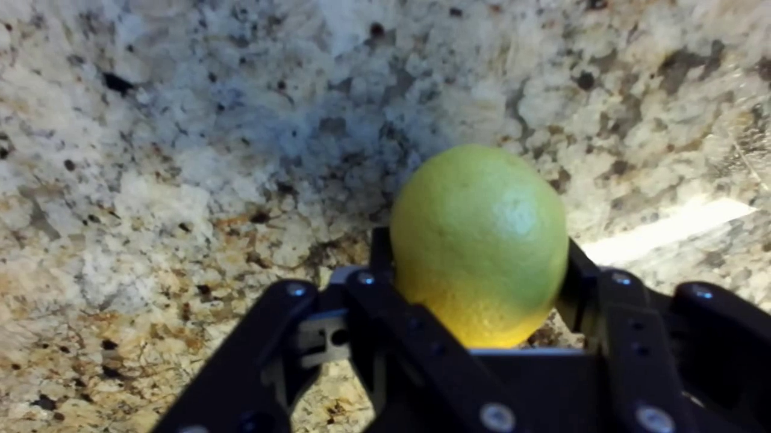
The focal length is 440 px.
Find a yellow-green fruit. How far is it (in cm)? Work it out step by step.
Location: (478, 240)
Opposite edges: (406, 182), (554, 302)
Size in pixels = sqrt((554 - 406)^2 + (302 - 182)^2) = 191 px
Actual size ≈ 5.8 cm
Distance = focal length * actual size / size in pixels = 440 * 5.8 / 191 = 13.4 cm
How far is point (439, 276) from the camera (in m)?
0.127
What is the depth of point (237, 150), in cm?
17.0
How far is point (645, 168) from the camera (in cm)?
17.0
